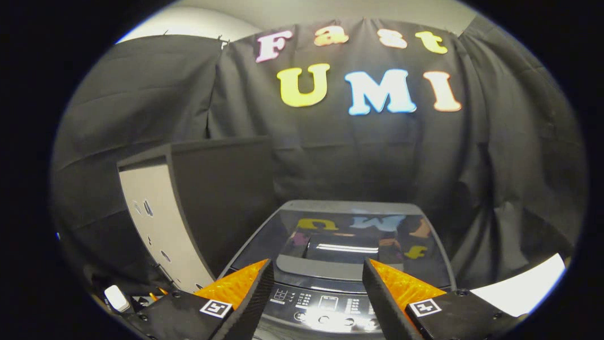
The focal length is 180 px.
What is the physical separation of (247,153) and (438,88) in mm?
980

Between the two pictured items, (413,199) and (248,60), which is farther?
(248,60)

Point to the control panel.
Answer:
[325,310]

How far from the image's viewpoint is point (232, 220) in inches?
13.59

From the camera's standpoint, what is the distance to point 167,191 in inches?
9.83

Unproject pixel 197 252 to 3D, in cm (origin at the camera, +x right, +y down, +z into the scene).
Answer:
(-18.4, 15.2, 24.9)

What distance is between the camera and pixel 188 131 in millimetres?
971

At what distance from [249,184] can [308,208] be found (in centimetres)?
16.4

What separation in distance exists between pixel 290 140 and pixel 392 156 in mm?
544

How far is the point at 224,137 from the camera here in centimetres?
106.5

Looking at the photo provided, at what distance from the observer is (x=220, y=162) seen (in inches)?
12.91

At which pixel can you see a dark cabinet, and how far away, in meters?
(204, 206), 0.281 meters

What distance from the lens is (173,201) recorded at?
0.250 m

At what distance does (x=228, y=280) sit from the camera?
0.322 feet

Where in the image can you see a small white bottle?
[117,298]

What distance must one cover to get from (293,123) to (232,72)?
26.03 inches

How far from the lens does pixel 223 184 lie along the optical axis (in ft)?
1.092

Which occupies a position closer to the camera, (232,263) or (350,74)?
(232,263)

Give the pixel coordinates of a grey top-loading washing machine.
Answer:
[345, 245]

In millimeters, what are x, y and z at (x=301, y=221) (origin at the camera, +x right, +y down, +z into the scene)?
(-4, 139, 421)

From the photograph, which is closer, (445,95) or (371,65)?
(445,95)
